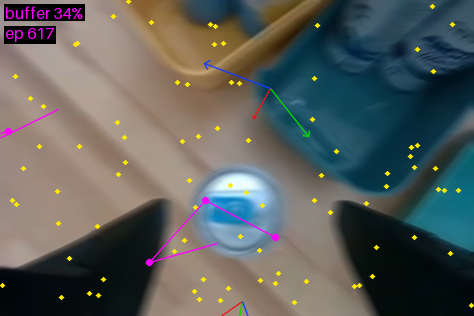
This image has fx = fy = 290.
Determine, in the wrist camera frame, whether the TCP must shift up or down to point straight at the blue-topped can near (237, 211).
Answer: down
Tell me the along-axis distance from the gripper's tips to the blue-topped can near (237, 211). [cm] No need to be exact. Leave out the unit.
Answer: 4
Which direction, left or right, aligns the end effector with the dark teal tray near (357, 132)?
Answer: right
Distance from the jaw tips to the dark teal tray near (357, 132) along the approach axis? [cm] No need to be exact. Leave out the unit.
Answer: 19
